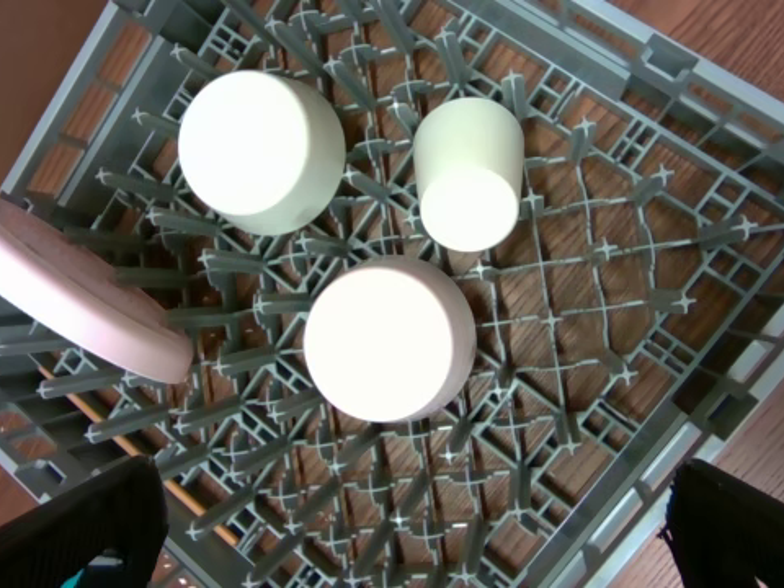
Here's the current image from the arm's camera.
How far across, left or right, is the small white cup @ (262,149) from the jaws, in mm?
105 mm left
Tell me the sideways offset of the grey lattice plastic dish rack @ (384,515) relative to the end effector. Answer in mm.
25 mm left
How far does the TCP still need to travel forward to reach the level of the grey lattice plastic dish rack, in mm?
about 230 mm
Vertical misalignment, gripper frame, to the small white cup @ (262,149): how much and which way, in mm?
11 mm up
camera image wise should i go up or down to be aiming at the grey lattice plastic dish rack
down
